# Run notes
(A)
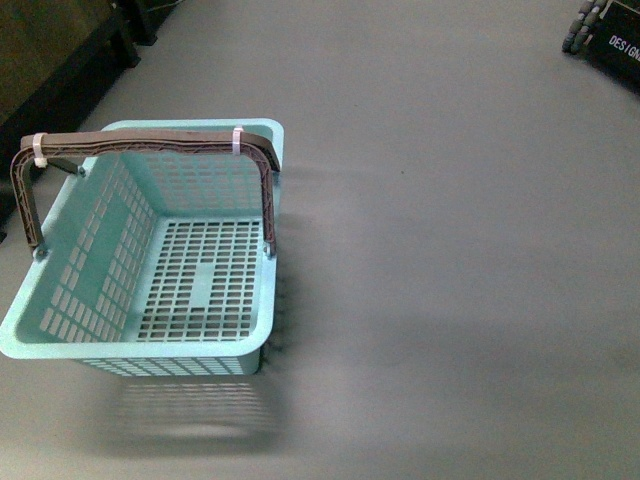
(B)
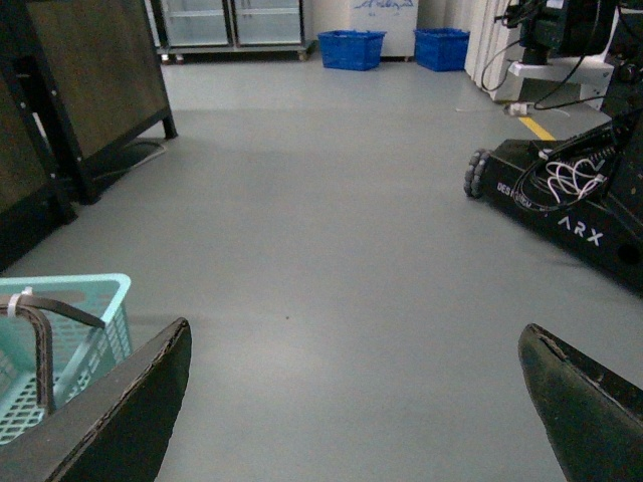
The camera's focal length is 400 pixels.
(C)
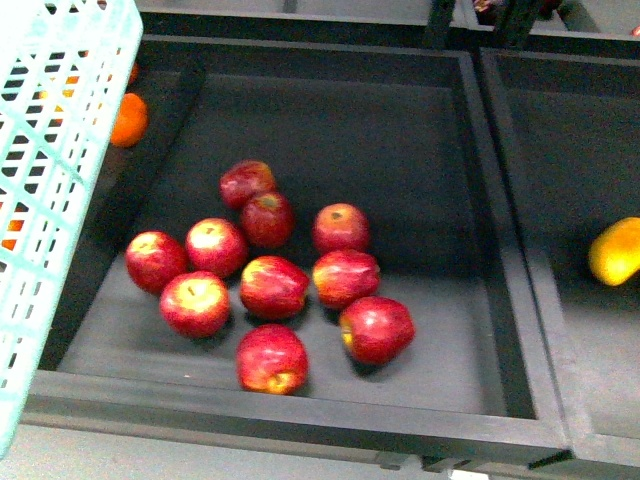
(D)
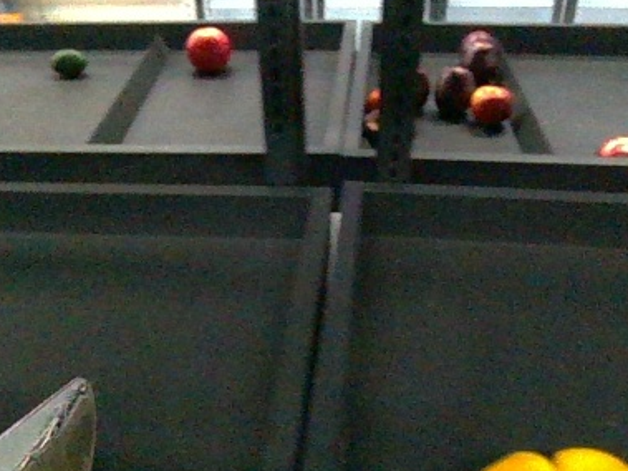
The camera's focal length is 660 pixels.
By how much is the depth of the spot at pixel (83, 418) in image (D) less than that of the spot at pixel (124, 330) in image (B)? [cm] 58.7 cm
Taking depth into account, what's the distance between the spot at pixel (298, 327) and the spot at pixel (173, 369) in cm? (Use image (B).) 74.9 cm
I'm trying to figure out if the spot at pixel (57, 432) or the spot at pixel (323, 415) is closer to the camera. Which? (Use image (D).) the spot at pixel (57, 432)
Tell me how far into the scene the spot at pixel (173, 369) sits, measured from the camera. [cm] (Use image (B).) 8.7 cm
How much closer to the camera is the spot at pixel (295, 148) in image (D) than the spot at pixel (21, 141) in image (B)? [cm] 19.0 cm
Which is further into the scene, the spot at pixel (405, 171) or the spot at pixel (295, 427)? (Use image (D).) the spot at pixel (405, 171)
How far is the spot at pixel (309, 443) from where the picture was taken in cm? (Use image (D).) 52.0 cm
